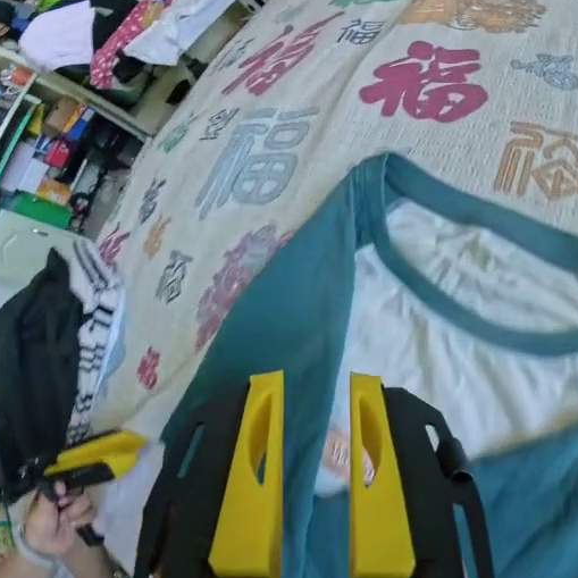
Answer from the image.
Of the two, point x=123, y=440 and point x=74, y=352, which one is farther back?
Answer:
Point x=74, y=352.
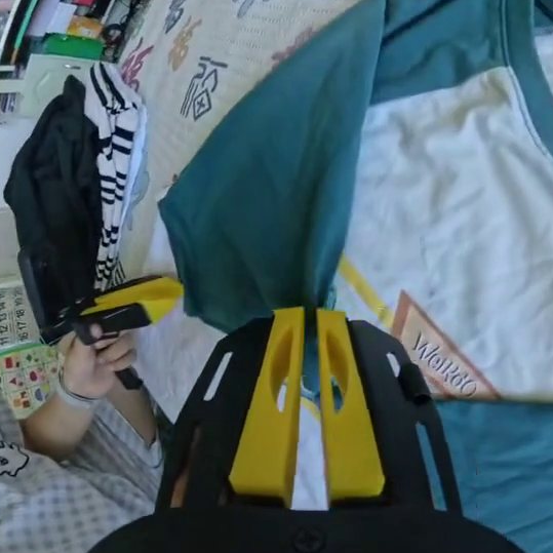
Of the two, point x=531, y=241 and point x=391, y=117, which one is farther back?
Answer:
Point x=391, y=117.
